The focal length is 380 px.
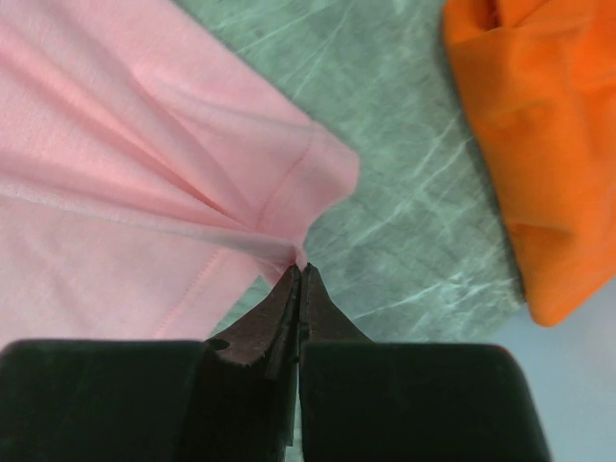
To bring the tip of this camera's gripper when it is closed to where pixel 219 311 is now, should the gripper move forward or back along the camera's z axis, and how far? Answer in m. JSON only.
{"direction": "forward", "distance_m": 0.027}

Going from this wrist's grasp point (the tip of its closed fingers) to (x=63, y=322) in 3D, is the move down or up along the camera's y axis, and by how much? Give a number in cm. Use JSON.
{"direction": "down", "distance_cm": 1.9}

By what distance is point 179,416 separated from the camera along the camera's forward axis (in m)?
0.030

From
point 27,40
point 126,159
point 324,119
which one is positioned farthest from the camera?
point 324,119

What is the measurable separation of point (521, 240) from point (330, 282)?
114mm

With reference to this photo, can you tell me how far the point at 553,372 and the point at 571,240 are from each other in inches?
5.33

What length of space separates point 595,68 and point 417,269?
12.5cm

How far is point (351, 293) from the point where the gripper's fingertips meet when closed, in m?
0.064

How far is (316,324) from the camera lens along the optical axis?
8.8 cm

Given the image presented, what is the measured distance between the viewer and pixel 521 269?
0.239 m

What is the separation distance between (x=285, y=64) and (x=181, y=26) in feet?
0.120

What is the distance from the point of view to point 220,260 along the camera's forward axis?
0.165 meters

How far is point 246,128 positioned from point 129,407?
0.402 ft

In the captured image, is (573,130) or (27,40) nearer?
(27,40)

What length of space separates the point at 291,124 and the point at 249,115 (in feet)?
0.055

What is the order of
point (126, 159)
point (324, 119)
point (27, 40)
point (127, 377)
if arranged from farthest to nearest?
point (324, 119) > point (126, 159) > point (27, 40) > point (127, 377)

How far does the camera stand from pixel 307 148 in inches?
6.10

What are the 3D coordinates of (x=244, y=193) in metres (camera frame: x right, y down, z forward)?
(-0.029, -0.014, 0.156)

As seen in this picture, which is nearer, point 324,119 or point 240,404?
point 240,404

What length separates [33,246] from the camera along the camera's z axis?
0.132m

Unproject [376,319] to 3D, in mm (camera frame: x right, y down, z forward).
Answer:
(36, 53, 224)

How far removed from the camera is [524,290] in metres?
0.275

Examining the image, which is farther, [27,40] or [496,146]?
[496,146]

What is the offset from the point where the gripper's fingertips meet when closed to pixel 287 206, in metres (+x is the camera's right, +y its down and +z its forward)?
(-0.007, -0.028, 0.016)

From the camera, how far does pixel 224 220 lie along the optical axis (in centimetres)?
15.5

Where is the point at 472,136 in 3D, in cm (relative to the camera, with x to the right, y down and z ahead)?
(7.8, -4.6, 18.8)

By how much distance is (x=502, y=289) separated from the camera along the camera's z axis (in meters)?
0.263
